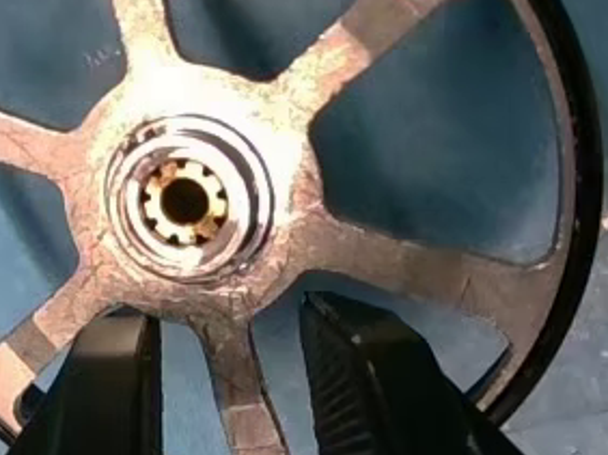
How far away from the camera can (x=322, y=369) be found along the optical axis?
0.096 meters

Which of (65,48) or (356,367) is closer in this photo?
(356,367)

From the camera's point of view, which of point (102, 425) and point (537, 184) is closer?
point (102, 425)

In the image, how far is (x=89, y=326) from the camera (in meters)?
0.089

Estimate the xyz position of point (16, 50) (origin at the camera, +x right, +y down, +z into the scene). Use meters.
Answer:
(-0.044, -0.027, 0.127)

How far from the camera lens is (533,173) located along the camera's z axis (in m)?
0.119

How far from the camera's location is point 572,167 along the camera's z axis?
0.101 metres

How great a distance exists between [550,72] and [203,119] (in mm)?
39

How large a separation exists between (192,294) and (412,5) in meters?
0.042

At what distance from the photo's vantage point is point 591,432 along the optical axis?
0.137 metres

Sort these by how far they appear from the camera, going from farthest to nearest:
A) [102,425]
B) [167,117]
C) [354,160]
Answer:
[354,160] → [167,117] → [102,425]

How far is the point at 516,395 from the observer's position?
110mm

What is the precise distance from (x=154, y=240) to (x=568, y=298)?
0.048m

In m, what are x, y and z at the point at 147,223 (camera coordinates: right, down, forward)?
(-0.019, 0.000, 0.101)

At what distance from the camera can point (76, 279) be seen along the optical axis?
0.103 meters

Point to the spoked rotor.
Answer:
(412, 54)

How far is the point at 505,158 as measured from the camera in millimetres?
119
